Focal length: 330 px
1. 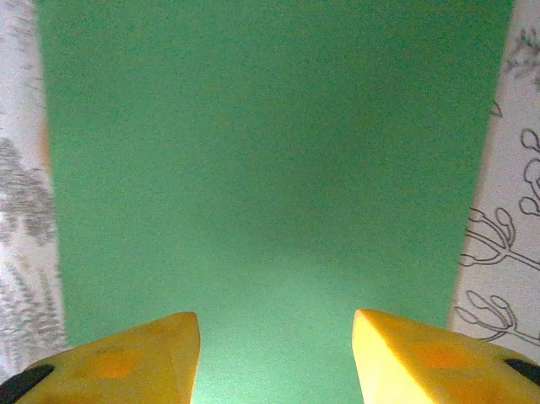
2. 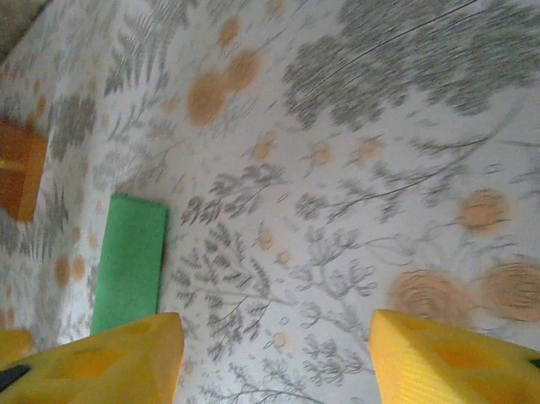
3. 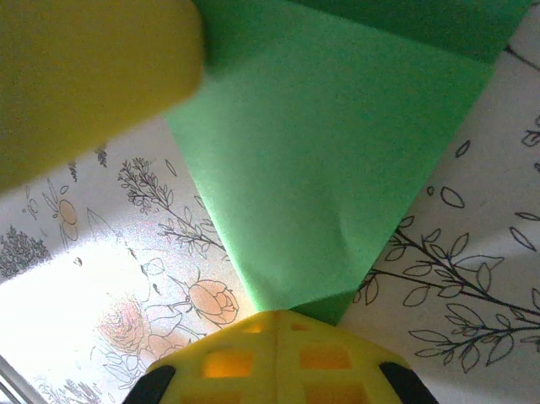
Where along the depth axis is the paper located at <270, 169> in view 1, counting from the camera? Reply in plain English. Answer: 11 centimeters from the camera.
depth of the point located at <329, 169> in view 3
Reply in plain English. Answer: It's 7 centimeters away.
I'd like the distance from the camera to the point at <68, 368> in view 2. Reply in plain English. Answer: About 7 centimeters.
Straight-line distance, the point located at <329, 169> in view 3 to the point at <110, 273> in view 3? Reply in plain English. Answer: Best guess: 10 centimeters.
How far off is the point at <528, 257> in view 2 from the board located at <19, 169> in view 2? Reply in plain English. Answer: Straight line: 56 centimeters.
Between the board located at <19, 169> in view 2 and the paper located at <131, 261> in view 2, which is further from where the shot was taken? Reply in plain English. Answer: The more distant is the board.
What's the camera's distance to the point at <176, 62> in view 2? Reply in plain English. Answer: I'd say 30 centimeters.
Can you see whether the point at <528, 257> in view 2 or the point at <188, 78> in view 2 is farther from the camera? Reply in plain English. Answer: The point at <188, 78> in view 2 is more distant.
